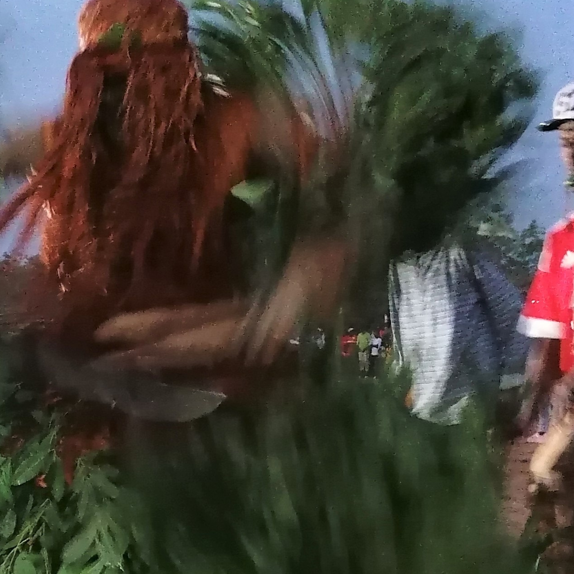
Question: How far is the grey striped cloth from where the picture was taken? A rough figure will do. Tell me briefly.
Answer: The grey striped cloth sits about 12 ft away.

Question: What's the 3D distance the spot at [205, 442] to the spot at [331, 444]? A rough figure will do. Tell me briefly.
Answer: 1 ft or so.

Question: Measure the straight-line distance from the spot at [274, 394] to the grey striped cloth at pixel [455, 330]. A rough figure will do. Tell me briefly.
Answer: It comes to 2 ft.

Question: Please tell me the depth of the spot at [331, 444] as seen from the camera. A rough figure will do. Tell me briefly.
Answer: Looks like 12 ft.

Question: Need depth of the spot at [205, 442] from the camera. A rough figure will do. Tell me briefly.
Answer: Roughly 12 ft from the viewpoint.

Question: How far is the spot at [274, 394] from where the picture was taken? A rough figure will do. Tell me briefly.
Answer: That's 12 ft.

